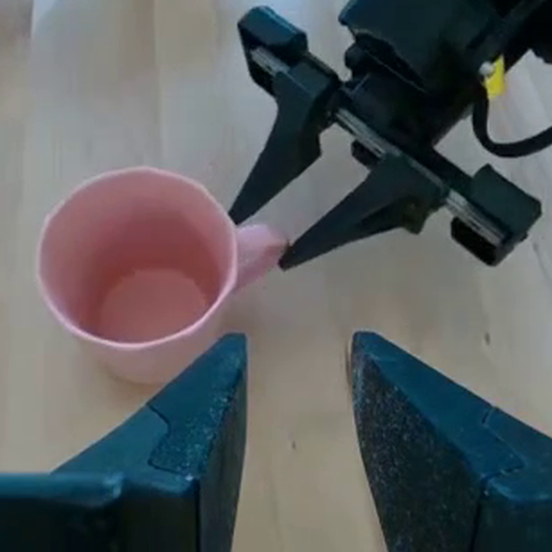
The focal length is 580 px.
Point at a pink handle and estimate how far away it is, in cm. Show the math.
Pixel: (263, 243)
Opposite edges: (261, 276), (262, 226)
Size in pixels = sqrt((262 - 261)^2 + (276 - 226)^2) = 50 px
True size ≈ 2.6 cm
Distance = focal length * true size / size in pixels = 580 * 2.6 / 50 = 30.2 cm
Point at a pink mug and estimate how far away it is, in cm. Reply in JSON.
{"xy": [148, 258], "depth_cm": 34.2}
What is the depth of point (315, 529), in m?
0.298
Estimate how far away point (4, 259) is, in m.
0.356
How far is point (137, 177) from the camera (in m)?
0.279
